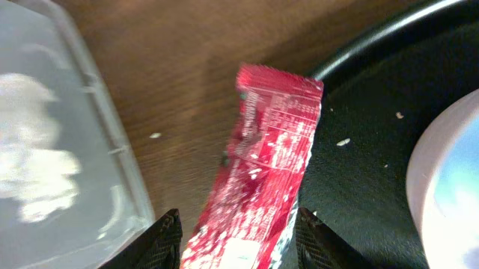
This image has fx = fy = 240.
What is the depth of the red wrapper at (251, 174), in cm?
12.0
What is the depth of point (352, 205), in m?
0.14
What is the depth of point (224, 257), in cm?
12.2
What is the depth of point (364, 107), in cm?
13.2
